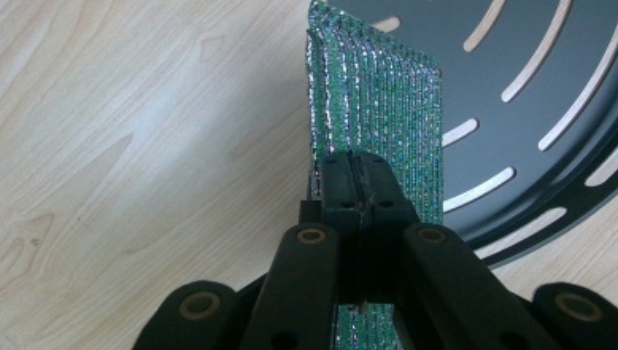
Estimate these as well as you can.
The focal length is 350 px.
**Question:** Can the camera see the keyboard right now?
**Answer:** No

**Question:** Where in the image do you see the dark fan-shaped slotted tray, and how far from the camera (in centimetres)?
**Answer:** <537, 58>, 21.2 cm

